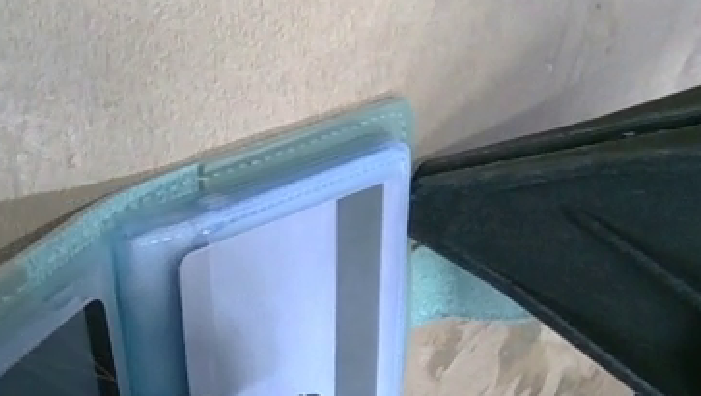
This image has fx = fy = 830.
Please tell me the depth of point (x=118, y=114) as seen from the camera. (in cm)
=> about 13.3 centimeters
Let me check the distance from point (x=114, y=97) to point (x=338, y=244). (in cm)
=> about 5.5 centimeters
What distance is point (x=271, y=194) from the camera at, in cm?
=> about 14.9 centimeters
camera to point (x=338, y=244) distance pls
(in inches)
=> about 6.5 inches
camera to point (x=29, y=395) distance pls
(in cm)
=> about 12.7 centimeters
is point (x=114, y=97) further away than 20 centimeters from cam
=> nope
